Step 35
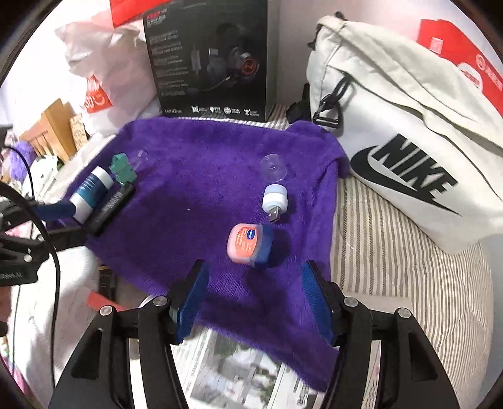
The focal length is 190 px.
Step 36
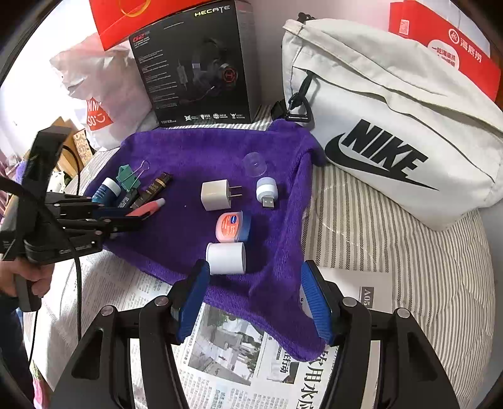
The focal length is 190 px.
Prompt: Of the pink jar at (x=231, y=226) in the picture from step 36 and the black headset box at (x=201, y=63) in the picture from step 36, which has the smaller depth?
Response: The pink jar

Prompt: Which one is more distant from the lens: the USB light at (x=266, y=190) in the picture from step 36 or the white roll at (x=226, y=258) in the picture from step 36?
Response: The USB light

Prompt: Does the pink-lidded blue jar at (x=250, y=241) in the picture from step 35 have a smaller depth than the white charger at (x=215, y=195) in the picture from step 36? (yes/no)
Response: Yes

